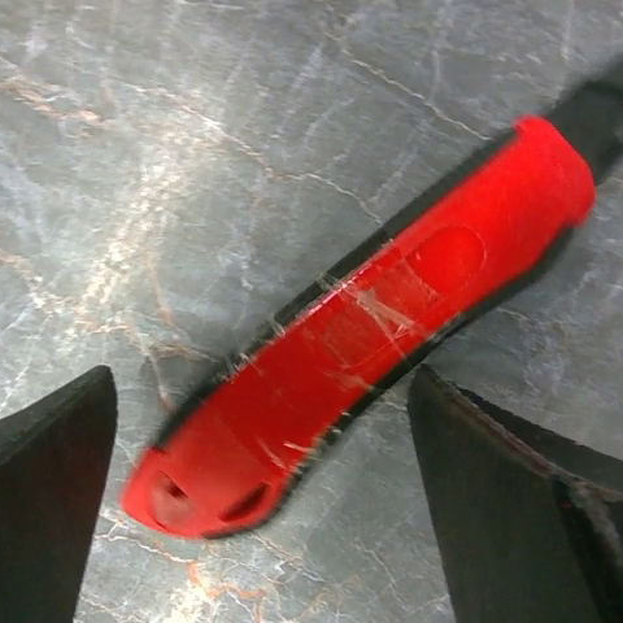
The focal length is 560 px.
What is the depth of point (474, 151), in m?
0.14
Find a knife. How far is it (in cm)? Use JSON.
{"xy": [471, 240], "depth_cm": 12.6}
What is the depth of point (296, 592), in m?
0.17
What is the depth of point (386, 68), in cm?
14.1
